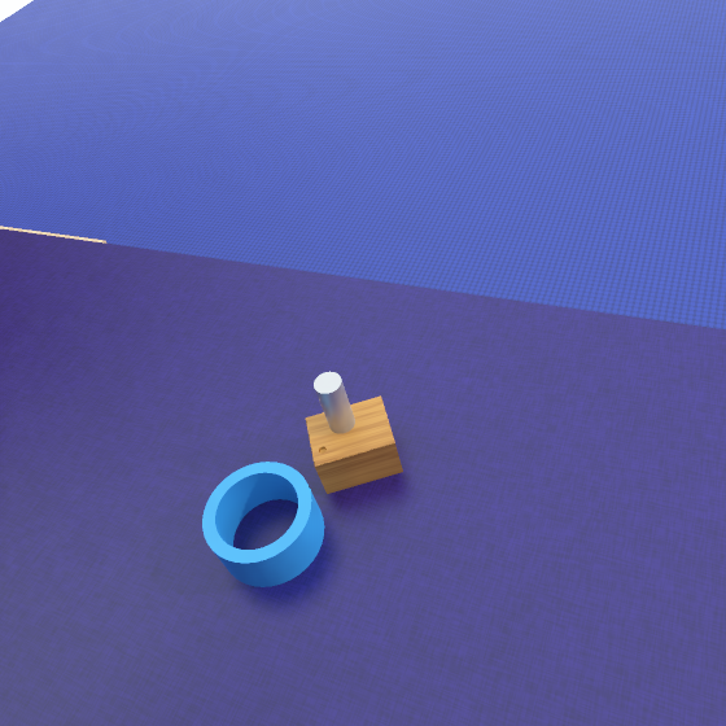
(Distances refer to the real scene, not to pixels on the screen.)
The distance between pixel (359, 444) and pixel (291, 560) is 11.9 centimeters.
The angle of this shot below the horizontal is 47 degrees.
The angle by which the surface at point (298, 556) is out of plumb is 0 degrees.
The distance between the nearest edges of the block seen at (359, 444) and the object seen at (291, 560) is 1.4 centimeters.
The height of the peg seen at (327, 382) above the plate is 6.0 centimeters.
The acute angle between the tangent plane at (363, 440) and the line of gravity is 90 degrees.
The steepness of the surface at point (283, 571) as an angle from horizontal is 90 degrees.
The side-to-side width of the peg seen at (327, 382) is 2.5 centimeters.
